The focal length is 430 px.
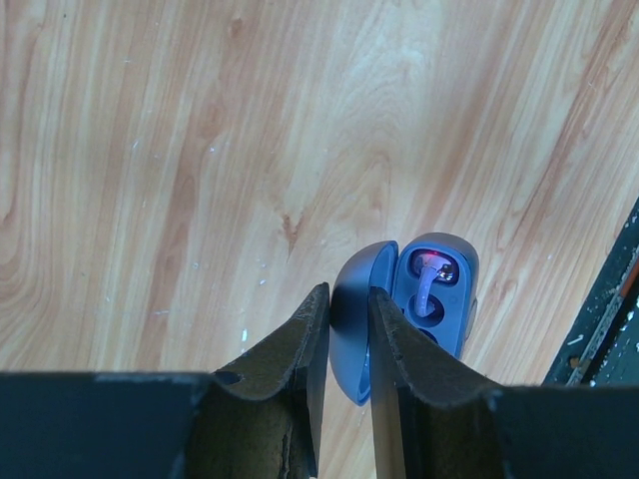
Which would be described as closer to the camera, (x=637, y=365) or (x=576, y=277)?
(x=576, y=277)

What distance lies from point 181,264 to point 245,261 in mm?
37

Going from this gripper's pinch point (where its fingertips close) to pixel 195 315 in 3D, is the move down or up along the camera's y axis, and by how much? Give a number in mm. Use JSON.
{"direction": "down", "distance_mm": 28}

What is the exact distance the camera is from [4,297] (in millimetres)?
265

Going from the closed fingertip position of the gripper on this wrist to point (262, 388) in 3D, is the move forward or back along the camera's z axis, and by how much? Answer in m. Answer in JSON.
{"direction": "back", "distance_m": 0.082}

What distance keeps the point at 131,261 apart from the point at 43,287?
0.054 meters

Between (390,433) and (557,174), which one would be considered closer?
(390,433)

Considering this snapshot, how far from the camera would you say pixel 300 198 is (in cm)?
25.3

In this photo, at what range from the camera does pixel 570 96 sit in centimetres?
24.0

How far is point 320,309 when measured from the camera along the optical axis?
11.6cm

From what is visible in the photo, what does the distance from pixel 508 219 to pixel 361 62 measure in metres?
0.129

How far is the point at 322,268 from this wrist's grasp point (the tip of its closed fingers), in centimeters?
11.7

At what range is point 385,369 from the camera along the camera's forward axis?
8.2 cm

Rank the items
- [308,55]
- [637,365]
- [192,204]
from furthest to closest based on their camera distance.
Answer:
[637,365], [192,204], [308,55]

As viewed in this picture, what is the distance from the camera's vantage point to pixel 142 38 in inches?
8.91

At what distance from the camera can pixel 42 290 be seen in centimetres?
26.4

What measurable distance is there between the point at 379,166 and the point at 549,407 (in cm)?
22.4

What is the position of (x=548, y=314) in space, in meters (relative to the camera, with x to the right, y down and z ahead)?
(0.156, 0.051, 0.280)

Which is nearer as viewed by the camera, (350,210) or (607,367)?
(350,210)

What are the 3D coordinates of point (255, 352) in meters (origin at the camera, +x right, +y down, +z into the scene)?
(-0.013, 0.023, 0.089)

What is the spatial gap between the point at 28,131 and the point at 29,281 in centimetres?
8.7

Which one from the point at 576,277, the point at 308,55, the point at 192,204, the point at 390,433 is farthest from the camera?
the point at 576,277

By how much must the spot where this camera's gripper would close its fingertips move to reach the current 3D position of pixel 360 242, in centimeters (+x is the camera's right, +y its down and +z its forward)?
(1.5, -1.7, 11.3)

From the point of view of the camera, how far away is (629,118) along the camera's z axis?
244 mm

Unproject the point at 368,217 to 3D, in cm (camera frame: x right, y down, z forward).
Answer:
(3.0, -1.3, 25.7)

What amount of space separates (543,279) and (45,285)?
307mm

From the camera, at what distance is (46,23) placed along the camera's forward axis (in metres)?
0.224
